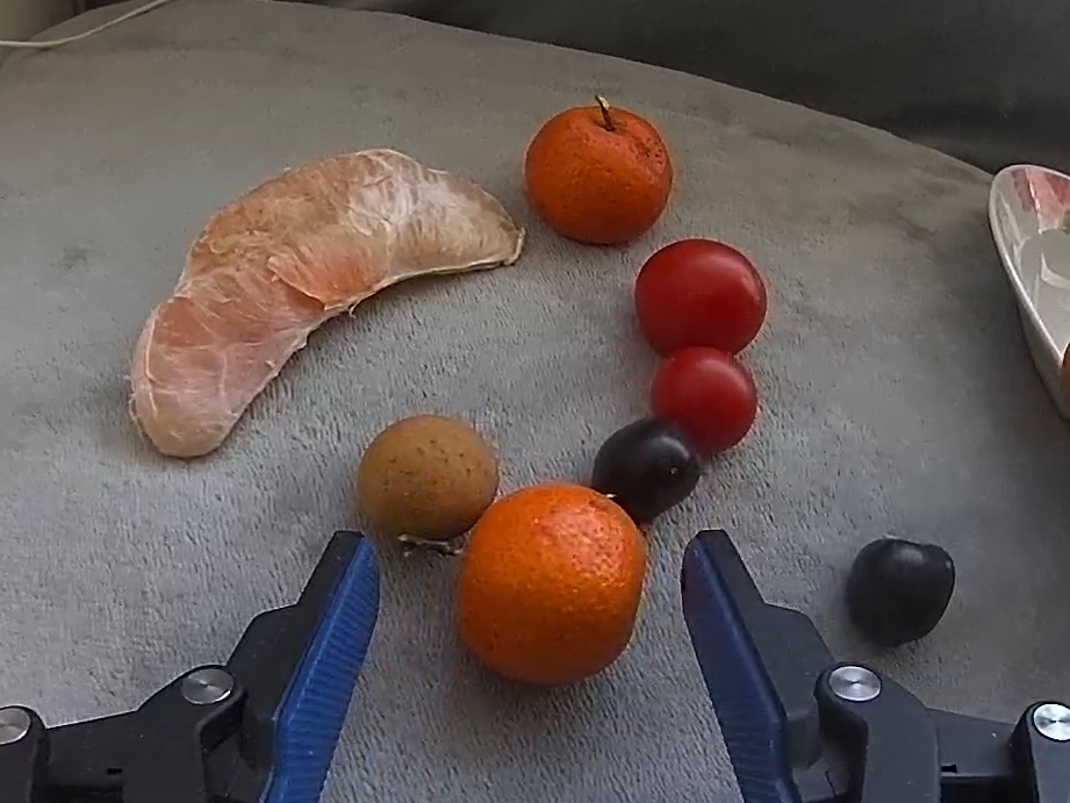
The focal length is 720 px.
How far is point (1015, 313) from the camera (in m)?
0.220
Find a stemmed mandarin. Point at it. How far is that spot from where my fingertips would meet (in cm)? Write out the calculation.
Where the fingertips would meet: pixel (529, 551), depth ≈ 13.1 cm
Stemmed mandarin: pixel (598, 173), depth ≈ 18.2 cm
Forward = object depth - fingertip depth = 18.2 - 13.1 = 5.1 cm
Right of the fingertips ≈ 1.8 cm
Down from the fingertips ≈ -8.5 cm
Straight-line distance = √(forward² + right² + down²) = √(5.1² + 1.8² + (-8.5)²) = 10.1 cm
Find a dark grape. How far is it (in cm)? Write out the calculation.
Position in the image: (645, 466)
Edge pixels: (608, 437), (684, 499)
Size in the image = √((684 - 608)² + (499 - 437)²) = 98 px
True size ≈ 2.0 cm
Depth = focal length × true size / size in the image = 720 × 2.0 / 98 = 14.7 cm
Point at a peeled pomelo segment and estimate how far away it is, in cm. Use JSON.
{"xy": [302, 289], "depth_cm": 15.1}
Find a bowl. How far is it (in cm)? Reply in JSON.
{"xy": [1040, 243], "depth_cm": 22.7}
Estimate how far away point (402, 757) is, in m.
0.108
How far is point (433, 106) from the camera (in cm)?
22.5
